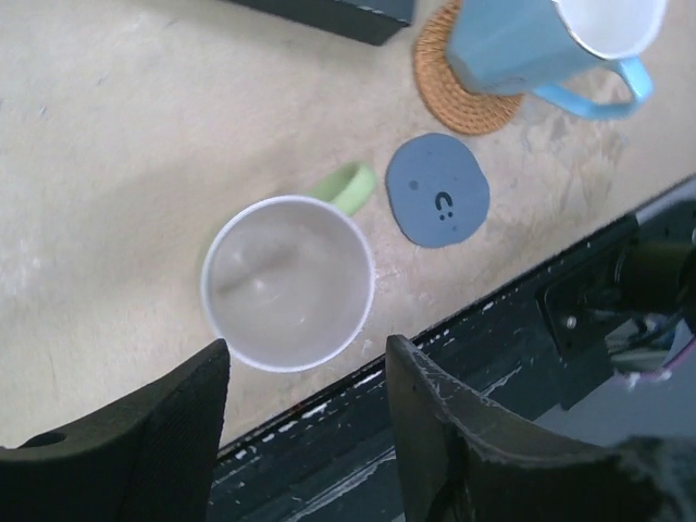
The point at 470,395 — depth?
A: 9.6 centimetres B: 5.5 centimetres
A
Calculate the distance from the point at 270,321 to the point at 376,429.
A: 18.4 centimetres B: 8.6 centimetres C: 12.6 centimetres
C
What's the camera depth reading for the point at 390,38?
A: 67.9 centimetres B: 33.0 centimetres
B
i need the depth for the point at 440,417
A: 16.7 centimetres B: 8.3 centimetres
B
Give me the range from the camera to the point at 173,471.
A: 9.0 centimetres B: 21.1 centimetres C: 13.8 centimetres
A
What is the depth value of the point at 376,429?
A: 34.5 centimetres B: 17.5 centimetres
A
